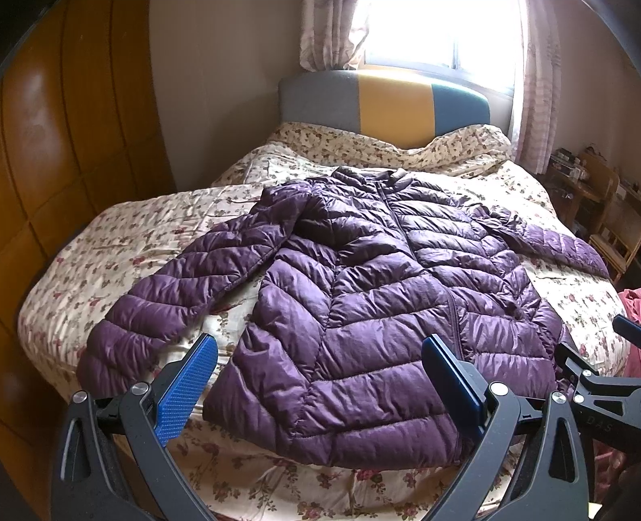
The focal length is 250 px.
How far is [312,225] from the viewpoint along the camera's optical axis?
14.73 inches

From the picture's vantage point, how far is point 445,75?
104.4 cm

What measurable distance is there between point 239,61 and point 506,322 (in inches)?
66.12

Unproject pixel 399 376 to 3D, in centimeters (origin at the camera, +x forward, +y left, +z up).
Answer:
(19.6, -7.1, -10.3)

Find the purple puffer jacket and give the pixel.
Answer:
(381,289)

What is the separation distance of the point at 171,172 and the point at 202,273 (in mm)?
1700

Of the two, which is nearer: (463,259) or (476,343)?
(476,343)

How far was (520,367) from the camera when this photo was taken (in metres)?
0.18

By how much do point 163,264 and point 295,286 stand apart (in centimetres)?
26.8

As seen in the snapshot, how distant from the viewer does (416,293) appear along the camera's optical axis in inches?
10.34

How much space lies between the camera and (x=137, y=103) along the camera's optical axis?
0.99m

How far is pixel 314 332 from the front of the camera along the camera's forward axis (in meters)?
0.24

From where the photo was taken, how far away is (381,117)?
100.2 cm

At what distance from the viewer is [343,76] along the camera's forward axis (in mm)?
940

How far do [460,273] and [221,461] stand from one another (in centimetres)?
38.4

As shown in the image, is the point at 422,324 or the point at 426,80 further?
the point at 426,80

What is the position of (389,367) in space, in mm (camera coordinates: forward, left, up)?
(206, -63, -98)
